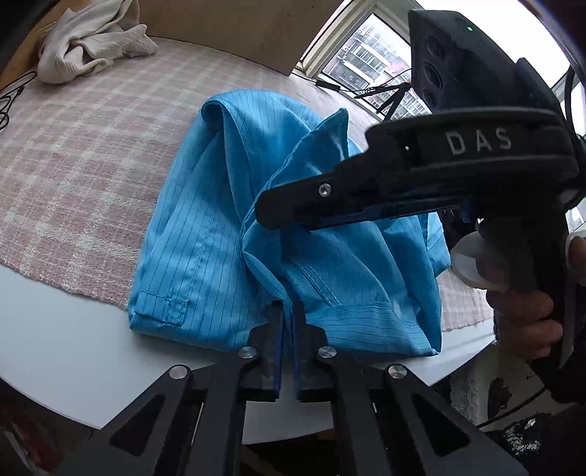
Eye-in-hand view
the blue pinstriped garment at (205, 226) observed depth = 12.6 centimeters.
depth reading for the surface at (317, 240) = 13.6 centimeters.
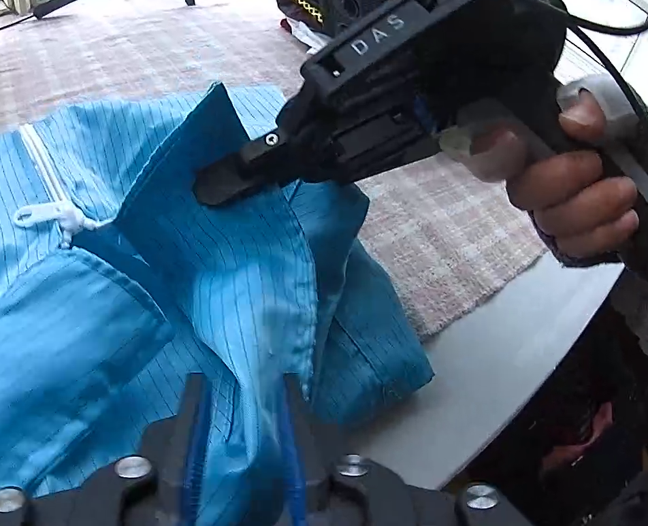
the surface at (187, 360) observed depth = 15.1 centimeters.
depth reading for the surface at (510, 518) = 6.4 centimeters.
